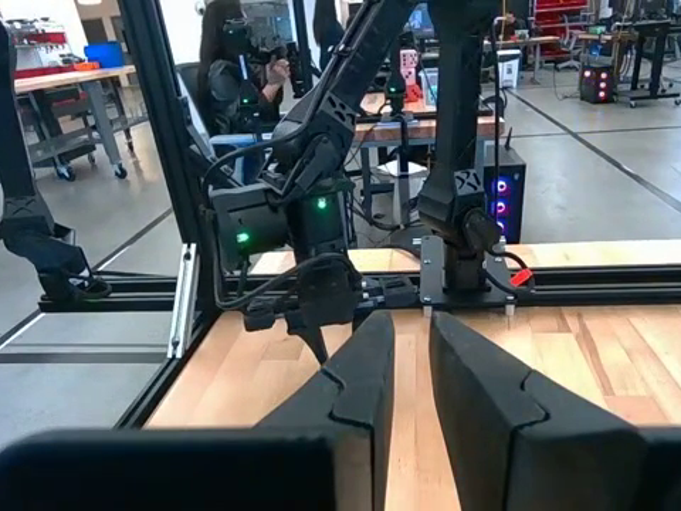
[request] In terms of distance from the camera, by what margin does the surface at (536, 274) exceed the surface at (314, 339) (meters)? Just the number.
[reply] 0.14
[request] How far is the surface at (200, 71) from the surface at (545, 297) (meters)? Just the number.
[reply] 1.72
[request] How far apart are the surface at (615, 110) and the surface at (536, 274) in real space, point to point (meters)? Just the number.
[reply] 5.46
